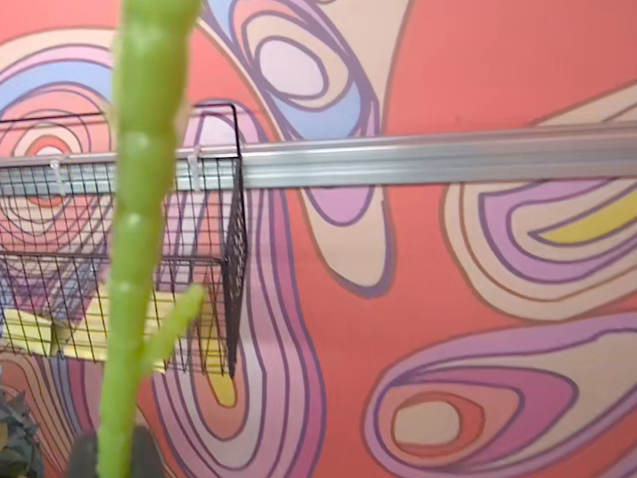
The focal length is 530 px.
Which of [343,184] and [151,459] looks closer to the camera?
[151,459]

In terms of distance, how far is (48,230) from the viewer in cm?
52.8

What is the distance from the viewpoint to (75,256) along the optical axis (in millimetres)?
533

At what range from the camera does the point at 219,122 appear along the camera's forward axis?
492mm

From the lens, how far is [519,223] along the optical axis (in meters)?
0.54

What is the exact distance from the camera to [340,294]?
0.57m

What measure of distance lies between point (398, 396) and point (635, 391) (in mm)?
185

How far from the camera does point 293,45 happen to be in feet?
1.54

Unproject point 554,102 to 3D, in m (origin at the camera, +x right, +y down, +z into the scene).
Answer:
(0.170, -0.103, 0.492)

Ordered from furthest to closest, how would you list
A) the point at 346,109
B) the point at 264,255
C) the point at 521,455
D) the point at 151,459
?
the point at 521,455 → the point at 264,255 → the point at 346,109 → the point at 151,459

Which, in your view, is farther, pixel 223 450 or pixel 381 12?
pixel 223 450

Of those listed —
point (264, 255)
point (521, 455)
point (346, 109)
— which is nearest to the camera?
point (346, 109)

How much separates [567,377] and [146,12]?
1.989 ft

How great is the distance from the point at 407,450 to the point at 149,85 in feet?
2.08

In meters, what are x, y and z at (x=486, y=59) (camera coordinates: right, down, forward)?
(0.124, -0.136, 0.478)

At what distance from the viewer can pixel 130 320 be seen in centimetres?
6.7

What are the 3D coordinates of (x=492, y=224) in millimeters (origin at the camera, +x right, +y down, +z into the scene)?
(135, -17, 536)

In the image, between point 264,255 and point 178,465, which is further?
point 178,465

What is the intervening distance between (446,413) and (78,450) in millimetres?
571

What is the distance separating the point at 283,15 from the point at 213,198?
16.9 centimetres

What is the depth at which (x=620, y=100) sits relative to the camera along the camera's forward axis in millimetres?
492

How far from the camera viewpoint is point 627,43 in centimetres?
47.6

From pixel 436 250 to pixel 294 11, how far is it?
0.24 metres
